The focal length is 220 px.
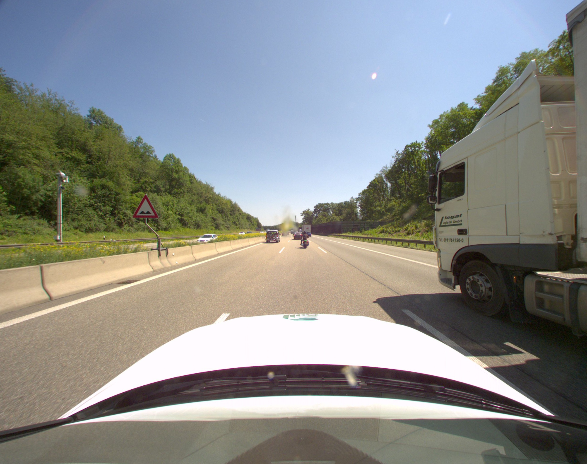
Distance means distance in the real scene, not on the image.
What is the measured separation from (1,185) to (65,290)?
126ft

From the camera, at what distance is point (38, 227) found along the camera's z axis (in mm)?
27600

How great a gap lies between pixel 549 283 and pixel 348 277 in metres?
4.80

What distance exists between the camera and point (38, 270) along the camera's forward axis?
16.4 ft

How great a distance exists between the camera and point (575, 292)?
266 centimetres

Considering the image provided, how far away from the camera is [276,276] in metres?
7.72

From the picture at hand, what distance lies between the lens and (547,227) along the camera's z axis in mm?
2852

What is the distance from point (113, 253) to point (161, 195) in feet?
218

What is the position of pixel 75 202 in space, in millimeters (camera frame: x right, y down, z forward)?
(-35031, -4338, 34592)

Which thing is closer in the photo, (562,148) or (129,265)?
(562,148)

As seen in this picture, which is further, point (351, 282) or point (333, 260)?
point (333, 260)

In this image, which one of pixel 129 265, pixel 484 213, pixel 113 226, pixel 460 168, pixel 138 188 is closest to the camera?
pixel 484 213

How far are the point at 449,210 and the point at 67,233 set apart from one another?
145 feet

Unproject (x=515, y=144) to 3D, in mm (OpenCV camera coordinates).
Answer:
(3255, -1270, 3282)

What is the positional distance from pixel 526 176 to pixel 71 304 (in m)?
8.75

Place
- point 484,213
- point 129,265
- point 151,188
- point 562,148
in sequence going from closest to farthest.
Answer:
point 562,148 → point 484,213 → point 129,265 → point 151,188

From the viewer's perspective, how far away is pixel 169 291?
5822 millimetres

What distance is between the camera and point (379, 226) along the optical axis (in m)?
58.2

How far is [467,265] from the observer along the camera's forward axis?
4.25 m

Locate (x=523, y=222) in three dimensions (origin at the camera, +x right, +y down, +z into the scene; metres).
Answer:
(3.25, -0.12, 3.16)

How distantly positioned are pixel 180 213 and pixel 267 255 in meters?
55.0

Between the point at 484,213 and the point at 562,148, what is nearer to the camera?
the point at 562,148

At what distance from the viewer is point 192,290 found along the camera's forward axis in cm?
595
